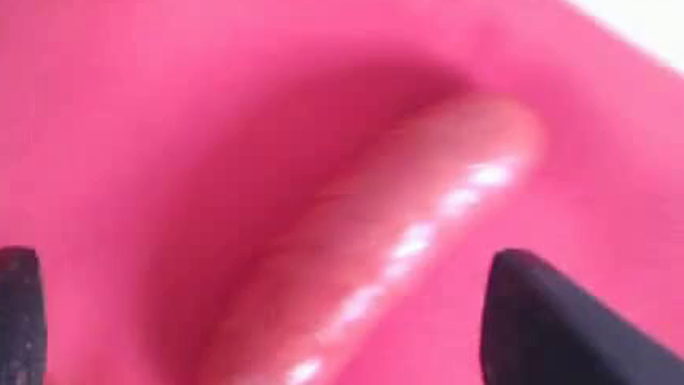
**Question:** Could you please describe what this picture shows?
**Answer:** A blurry close-up shows a shiny, reddish sausage-like object on a bright pink surface, with dark gripper fingers at the left and right edges.

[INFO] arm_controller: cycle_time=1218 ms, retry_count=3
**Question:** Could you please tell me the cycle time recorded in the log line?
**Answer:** 1218 ms

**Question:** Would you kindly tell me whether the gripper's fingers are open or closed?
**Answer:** Open.

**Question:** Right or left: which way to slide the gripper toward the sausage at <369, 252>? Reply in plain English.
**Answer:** Pretty sure it's right.

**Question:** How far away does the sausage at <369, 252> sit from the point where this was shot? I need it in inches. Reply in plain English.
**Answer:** Roughly 6.4 inches.

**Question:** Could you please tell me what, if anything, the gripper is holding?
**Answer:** It doesn't appear to be holding anything.

